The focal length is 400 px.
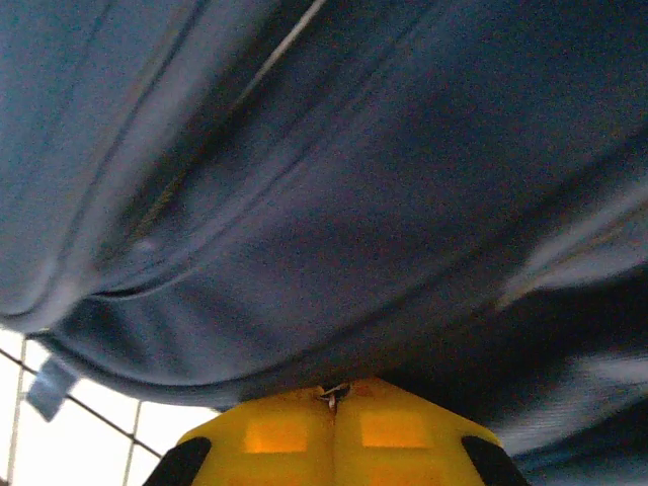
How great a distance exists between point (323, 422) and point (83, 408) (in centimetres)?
23.8

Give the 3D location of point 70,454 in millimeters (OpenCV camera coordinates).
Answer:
(-162, 132, 253)

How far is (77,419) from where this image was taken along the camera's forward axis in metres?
0.246

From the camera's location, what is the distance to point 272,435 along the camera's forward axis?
0.230 ft

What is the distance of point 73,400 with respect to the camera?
245 millimetres

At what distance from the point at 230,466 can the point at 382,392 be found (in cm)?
3.2

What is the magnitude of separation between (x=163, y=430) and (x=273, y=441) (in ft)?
0.596

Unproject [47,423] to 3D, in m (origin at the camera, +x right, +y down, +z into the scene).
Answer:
(-0.181, 0.115, 0.258)

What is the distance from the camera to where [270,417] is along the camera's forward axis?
0.071 metres

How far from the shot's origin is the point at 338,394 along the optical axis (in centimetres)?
7.8

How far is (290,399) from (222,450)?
0.062 ft

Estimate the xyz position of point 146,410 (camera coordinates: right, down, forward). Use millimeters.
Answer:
(-99, 91, 221)

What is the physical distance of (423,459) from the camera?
0.058 metres

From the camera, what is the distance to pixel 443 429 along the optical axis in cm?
6.4

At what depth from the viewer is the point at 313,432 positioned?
66 mm

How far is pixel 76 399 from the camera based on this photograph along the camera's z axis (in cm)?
24.3
